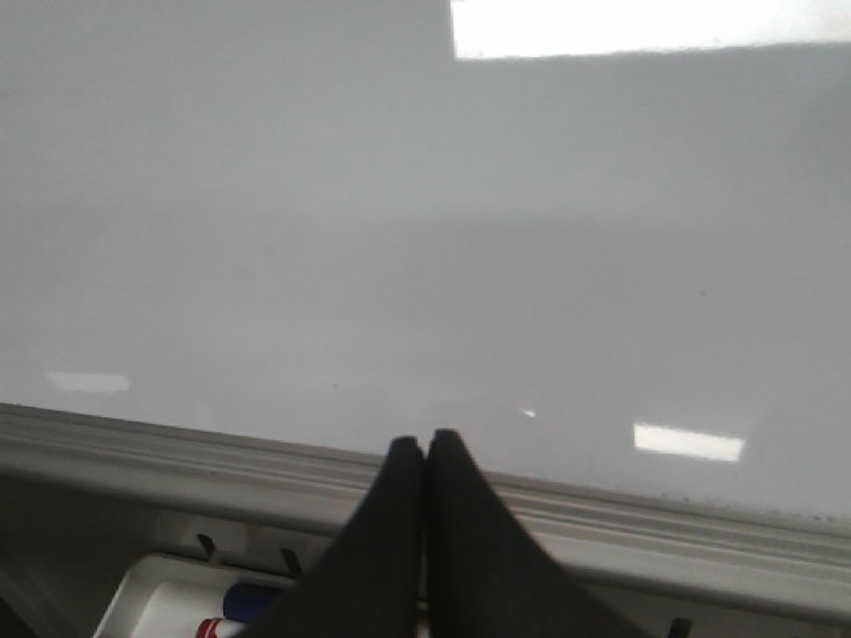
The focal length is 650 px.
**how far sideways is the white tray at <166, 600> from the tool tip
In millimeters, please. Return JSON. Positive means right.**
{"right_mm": -113}

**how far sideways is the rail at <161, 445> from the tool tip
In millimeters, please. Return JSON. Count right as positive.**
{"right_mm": -107}

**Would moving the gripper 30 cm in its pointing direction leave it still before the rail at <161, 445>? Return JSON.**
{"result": false}

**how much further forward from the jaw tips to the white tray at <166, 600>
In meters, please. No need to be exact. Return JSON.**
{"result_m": 0.12}

